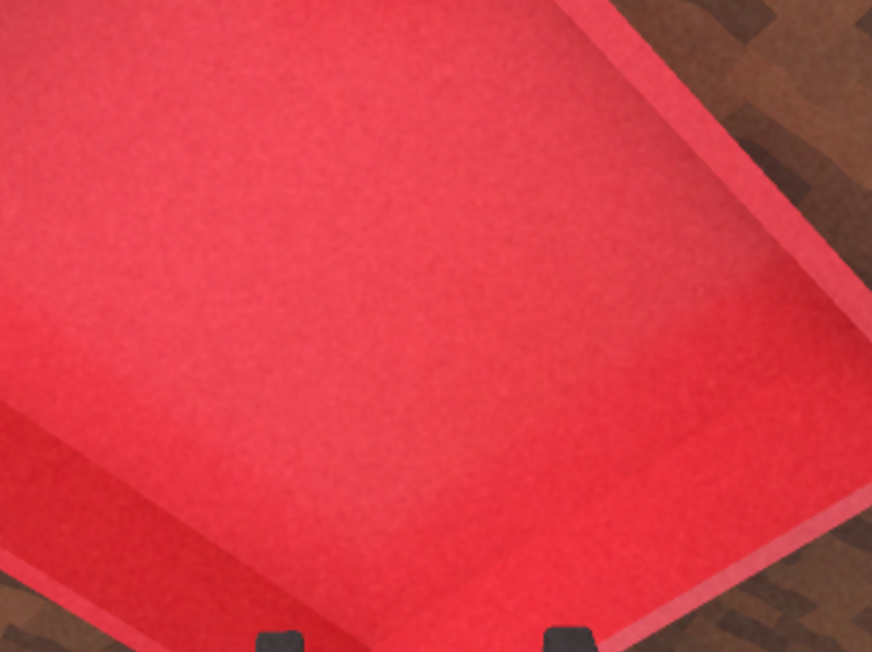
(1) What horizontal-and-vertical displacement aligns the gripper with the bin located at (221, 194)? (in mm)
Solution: 45 millimeters to the left and 0 millimeters up.
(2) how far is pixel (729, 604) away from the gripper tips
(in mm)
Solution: 274 millimeters.
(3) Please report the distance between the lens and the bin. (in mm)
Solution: 263 millimeters.
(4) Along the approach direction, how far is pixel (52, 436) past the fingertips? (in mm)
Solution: 154 millimeters.
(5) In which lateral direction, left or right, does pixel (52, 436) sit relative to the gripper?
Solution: Left.
